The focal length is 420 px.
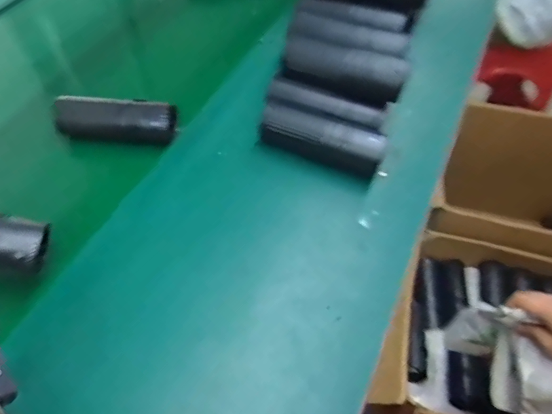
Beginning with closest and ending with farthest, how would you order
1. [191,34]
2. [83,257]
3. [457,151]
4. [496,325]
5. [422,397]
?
1. [83,257]
2. [496,325]
3. [422,397]
4. [191,34]
5. [457,151]

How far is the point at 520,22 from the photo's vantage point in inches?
48.65

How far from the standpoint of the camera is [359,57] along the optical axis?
0.537 metres

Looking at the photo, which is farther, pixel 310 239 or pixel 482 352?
pixel 482 352

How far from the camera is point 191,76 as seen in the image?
52.18 inches

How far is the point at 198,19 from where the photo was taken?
43.48 inches

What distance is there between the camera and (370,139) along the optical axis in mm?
519

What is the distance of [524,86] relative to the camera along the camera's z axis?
1.573 m

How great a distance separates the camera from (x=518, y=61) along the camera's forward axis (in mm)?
1420

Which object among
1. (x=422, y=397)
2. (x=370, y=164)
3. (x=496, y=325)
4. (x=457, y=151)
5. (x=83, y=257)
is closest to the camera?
(x=83, y=257)

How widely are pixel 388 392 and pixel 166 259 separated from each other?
483 millimetres

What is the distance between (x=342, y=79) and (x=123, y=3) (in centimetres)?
86.0

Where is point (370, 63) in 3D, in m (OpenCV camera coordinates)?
(0.118, -0.180, 0.532)

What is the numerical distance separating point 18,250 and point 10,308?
0.086m

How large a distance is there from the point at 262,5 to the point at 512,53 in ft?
2.846

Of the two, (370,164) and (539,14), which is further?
(539,14)

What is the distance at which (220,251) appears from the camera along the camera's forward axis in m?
0.500

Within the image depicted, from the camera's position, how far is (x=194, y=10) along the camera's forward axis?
1.076 m

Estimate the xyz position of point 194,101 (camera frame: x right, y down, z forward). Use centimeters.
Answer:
(-28.3, -36.5, 141.7)

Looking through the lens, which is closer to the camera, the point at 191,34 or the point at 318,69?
the point at 318,69

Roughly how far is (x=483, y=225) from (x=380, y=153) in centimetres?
56.1

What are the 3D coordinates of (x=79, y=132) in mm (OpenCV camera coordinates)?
(-277, -105, 568)

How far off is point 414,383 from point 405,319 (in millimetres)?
169
